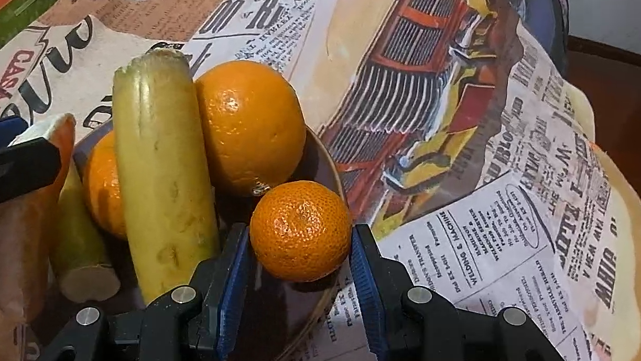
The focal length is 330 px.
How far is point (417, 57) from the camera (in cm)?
21.7
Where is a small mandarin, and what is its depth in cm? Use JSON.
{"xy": [300, 231], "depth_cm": 10.3}
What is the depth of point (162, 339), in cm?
6.0
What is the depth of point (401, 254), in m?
0.14
